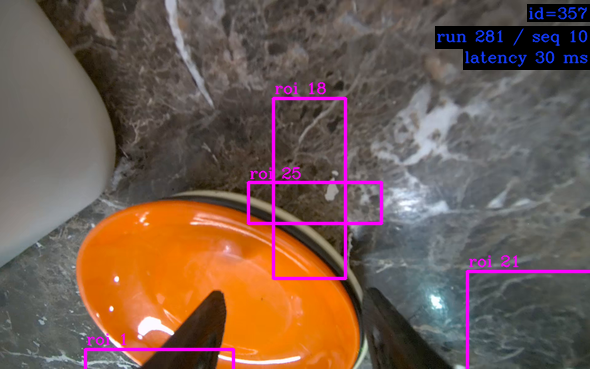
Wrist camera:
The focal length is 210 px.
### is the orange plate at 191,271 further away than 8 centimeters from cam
yes

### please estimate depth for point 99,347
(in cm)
22.1

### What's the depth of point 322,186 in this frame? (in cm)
10.2

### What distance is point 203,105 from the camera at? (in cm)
9.8

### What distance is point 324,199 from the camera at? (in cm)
10.4

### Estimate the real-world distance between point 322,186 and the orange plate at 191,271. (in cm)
8.9

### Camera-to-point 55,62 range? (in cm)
8.3

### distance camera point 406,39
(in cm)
7.4

